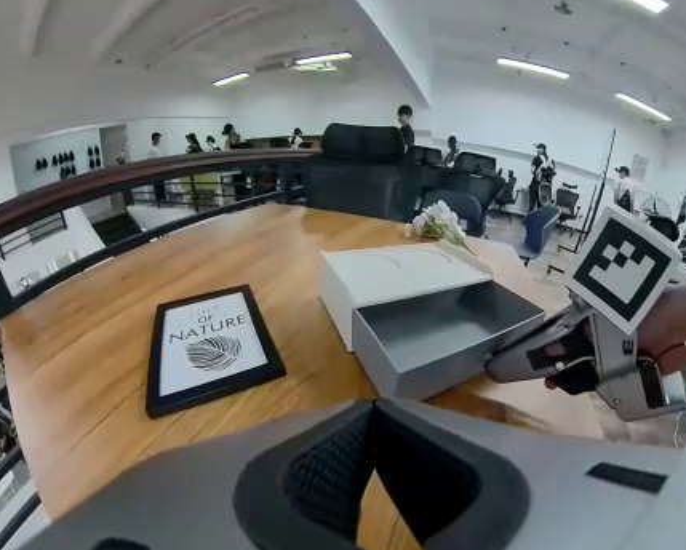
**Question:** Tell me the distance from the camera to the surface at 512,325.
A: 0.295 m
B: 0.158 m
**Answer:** A

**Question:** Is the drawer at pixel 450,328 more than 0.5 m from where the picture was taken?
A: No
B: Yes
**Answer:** A

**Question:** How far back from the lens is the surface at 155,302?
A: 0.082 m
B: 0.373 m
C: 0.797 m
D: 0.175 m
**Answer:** B

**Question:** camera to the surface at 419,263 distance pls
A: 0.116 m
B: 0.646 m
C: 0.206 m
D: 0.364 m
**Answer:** D

